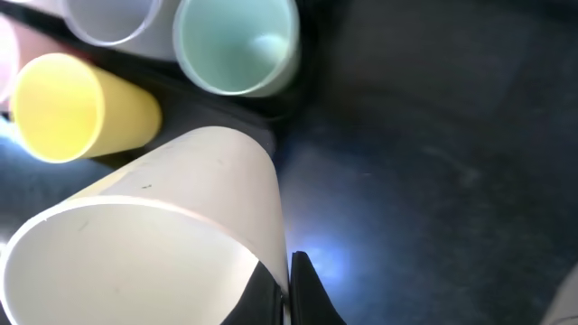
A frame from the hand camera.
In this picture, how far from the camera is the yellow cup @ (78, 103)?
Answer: Somewhere near 22 centimeters.
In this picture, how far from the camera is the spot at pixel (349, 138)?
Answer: Somewhere near 25 centimeters.
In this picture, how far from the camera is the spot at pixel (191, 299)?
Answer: Somewhere near 11 centimeters.
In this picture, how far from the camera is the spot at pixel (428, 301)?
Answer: Somewhere near 25 centimeters.
